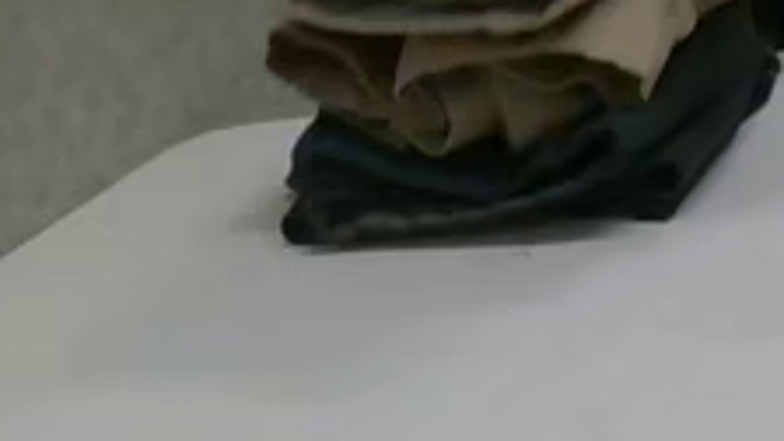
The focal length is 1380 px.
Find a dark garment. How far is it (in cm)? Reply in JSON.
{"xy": [638, 159], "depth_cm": 57.6}
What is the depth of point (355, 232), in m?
0.66
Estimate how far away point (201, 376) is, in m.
0.58
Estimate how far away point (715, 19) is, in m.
0.65
